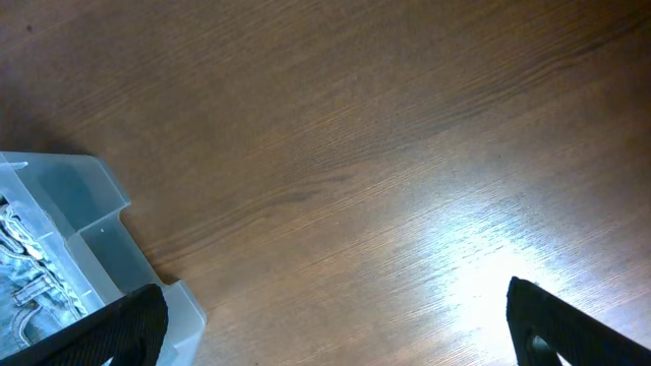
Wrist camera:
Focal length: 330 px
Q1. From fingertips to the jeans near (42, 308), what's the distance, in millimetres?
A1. approx. 313 mm

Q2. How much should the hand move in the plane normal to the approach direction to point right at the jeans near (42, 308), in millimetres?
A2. left 242 mm / down 145 mm

